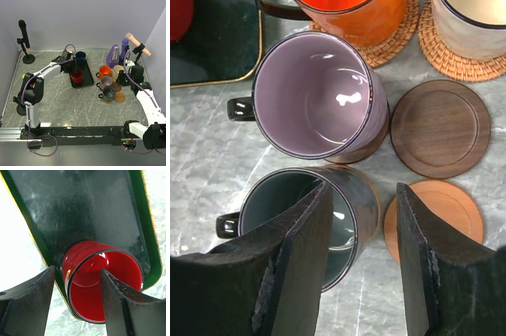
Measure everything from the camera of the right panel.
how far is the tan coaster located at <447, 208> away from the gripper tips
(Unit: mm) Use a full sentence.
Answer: Measured at the fingertips, my distance to the tan coaster located at <447, 208> is 162 mm.
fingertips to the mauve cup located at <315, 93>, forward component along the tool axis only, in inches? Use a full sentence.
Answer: In the gripper's forward direction, the gap from the tips to the mauve cup located at <315, 93> measures 6.1 in.
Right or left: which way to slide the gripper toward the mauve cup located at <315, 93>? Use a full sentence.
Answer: In the photo, the mauve cup located at <315, 93> is found to the left of the gripper.
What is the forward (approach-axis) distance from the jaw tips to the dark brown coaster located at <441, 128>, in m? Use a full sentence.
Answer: Looking down the gripper's axis, the fingertips are behind the dark brown coaster located at <441, 128> by 0.122 m.
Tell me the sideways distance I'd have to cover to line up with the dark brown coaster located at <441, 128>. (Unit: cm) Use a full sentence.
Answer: The left/right gap between the gripper fingers and the dark brown coaster located at <441, 128> measures 6.4 cm right.
